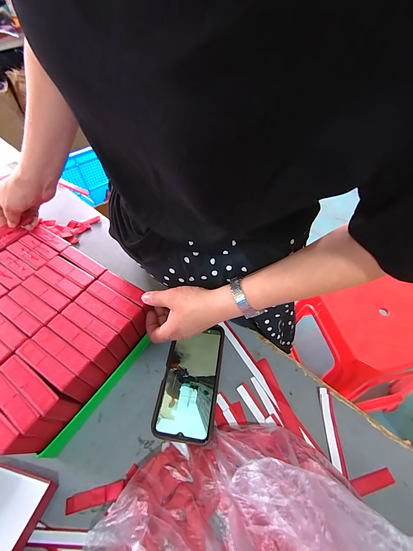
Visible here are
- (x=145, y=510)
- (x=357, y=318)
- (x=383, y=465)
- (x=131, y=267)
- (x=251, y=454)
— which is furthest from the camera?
(x=357, y=318)

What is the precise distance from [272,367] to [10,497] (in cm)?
36.5

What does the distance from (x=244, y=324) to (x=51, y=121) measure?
40.8 cm

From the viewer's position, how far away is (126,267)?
52.2cm

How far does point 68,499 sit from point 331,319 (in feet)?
2.260

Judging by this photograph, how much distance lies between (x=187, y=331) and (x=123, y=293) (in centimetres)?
11.2

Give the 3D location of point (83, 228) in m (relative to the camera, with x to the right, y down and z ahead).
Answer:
(-0.284, -0.109, 0.593)

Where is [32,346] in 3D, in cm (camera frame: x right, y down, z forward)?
(-22.0, 9.0, 32.5)

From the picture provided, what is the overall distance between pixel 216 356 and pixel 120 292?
6.78 inches

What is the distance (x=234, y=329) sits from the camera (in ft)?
1.390

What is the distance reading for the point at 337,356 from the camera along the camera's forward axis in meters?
0.714

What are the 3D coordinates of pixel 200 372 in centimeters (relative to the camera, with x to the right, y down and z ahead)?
(-0.8, 14.3, 37.9)

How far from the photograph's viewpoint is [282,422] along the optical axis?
0.346m

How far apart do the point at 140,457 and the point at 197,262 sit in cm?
26.0

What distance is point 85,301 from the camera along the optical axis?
0.363 metres

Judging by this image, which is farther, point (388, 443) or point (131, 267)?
point (131, 267)

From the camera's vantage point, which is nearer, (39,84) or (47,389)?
(47,389)

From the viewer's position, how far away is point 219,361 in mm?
389

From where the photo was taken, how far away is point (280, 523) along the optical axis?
22.4 centimetres

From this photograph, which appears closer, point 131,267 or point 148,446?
point 148,446

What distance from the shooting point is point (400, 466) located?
31.8 centimetres

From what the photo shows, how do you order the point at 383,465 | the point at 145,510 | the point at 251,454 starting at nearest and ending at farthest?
the point at 145,510 → the point at 251,454 → the point at 383,465

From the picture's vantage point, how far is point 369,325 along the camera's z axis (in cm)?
70.2
